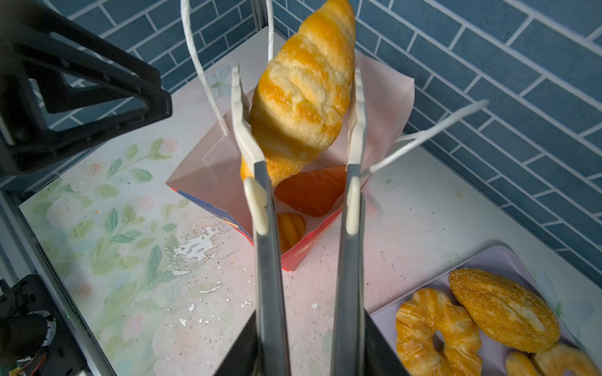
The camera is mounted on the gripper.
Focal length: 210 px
The 3D distance between pixel (492, 339) and pixel (200, 353) comes to 20 in.
From where the picture was taken, pixel (200, 353) is about 14 in away.
The distance from the camera to pixel (494, 185) is 17 in.
